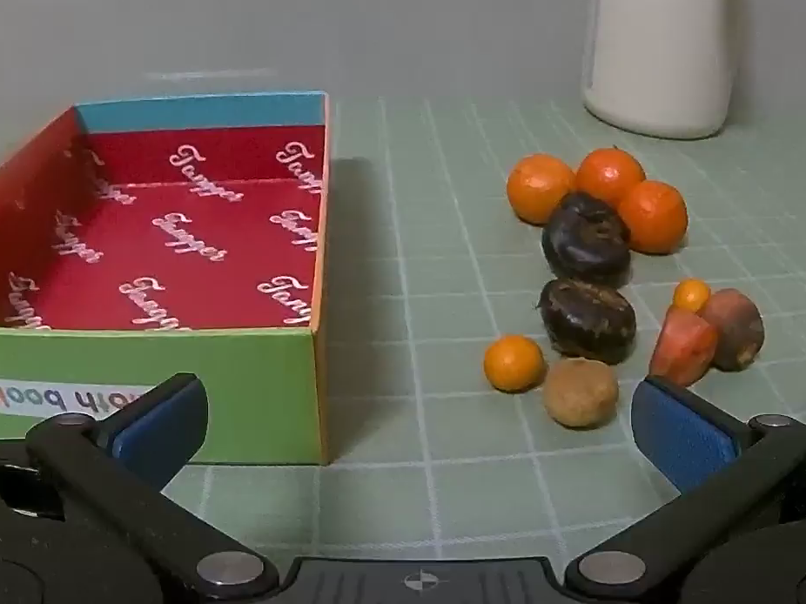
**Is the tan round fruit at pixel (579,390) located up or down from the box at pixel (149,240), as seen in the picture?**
down

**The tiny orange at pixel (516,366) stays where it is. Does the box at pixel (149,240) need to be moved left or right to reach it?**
right

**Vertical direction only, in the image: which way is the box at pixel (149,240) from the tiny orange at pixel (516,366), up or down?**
up

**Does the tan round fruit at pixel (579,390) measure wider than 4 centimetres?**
no

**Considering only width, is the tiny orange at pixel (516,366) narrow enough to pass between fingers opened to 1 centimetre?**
no

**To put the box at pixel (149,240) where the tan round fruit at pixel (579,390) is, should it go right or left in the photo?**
right

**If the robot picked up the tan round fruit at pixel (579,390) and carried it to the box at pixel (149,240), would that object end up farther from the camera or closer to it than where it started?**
farther

